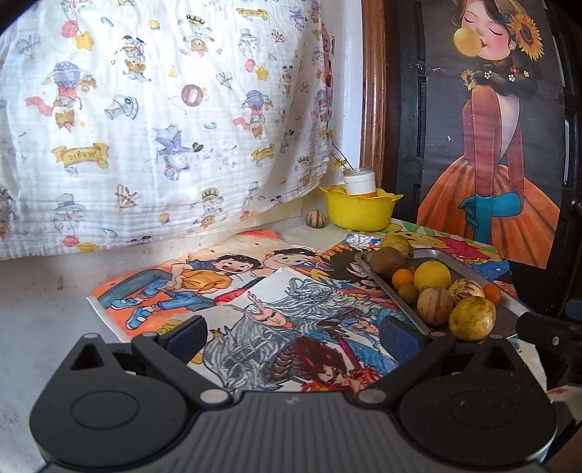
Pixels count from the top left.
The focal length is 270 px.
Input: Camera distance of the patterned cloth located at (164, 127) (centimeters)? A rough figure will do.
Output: 29 cm
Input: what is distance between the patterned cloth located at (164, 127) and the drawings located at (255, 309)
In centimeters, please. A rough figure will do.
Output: 26 cm
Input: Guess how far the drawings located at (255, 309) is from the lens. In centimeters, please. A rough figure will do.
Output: 31 cm
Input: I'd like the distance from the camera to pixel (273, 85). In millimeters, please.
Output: 414 mm
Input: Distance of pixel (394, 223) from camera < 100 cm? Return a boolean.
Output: true
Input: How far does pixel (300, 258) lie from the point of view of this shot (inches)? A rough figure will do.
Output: 19 in
